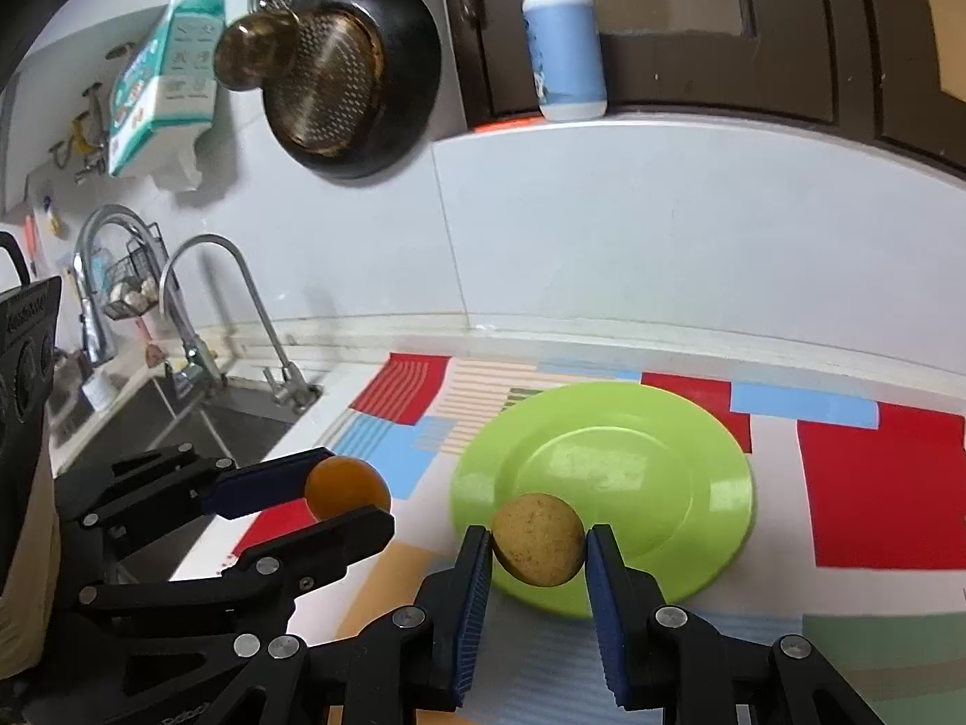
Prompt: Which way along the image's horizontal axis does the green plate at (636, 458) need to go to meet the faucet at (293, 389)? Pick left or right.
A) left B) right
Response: A) left

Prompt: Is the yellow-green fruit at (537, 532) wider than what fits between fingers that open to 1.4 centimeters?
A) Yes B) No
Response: A) Yes

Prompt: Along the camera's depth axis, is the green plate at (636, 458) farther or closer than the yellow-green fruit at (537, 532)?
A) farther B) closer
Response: A) farther

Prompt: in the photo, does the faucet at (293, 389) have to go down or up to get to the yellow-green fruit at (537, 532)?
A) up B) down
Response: B) down

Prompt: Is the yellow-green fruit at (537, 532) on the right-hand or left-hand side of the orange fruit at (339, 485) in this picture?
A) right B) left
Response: A) right

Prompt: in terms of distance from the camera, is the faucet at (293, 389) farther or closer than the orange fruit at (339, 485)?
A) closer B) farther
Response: B) farther

